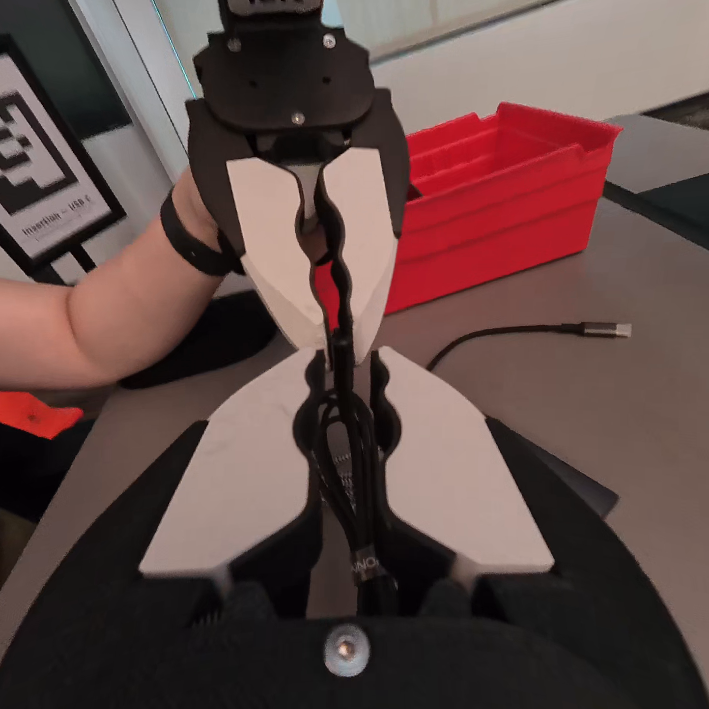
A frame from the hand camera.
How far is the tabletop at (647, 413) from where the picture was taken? 9.3 inches.
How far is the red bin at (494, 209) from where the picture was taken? 13.2 inches.
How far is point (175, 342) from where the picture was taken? 15.6 inches.
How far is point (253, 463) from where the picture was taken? 3.2 inches.
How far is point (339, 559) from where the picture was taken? 8.6 inches.
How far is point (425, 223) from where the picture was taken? 13.1 inches.
